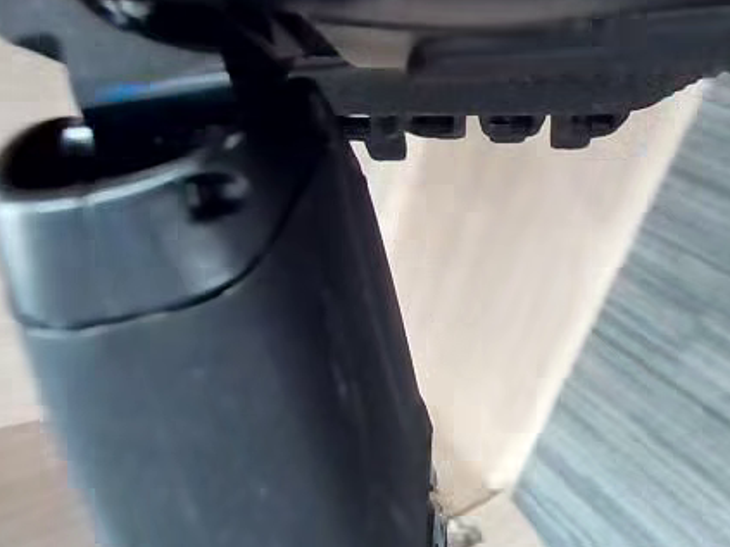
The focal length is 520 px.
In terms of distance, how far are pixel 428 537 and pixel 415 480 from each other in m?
0.010

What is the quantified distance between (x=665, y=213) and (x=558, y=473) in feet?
1.333

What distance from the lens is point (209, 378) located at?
55mm

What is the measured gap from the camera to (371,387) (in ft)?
0.217

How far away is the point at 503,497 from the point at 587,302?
348 mm

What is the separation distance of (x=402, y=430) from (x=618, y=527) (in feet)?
2.506

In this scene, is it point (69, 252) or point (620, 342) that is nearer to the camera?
point (69, 252)

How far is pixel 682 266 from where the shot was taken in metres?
0.573

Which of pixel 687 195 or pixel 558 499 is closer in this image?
pixel 687 195

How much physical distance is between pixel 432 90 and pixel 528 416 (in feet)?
2.472

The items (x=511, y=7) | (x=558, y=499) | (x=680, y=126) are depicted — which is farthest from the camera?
(x=558, y=499)

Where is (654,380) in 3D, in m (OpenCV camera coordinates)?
(0.361, 0.134, 0.616)

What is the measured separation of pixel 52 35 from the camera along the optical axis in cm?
5.2

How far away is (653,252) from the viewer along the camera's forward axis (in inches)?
23.52

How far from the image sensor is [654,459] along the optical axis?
629 mm

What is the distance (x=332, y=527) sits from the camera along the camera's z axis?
0.063 meters

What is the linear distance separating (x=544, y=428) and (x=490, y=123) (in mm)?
743

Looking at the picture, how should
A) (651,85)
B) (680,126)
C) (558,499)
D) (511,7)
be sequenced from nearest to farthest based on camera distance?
(511,7), (651,85), (680,126), (558,499)

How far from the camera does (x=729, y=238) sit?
0.530 m

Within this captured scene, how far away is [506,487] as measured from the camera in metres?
0.813

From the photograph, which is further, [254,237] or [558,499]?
[558,499]

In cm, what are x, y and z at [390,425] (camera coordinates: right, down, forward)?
(0.4, 2.0, 7.0)

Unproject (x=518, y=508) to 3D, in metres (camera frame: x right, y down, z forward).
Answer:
(0.239, 0.364, 0.804)
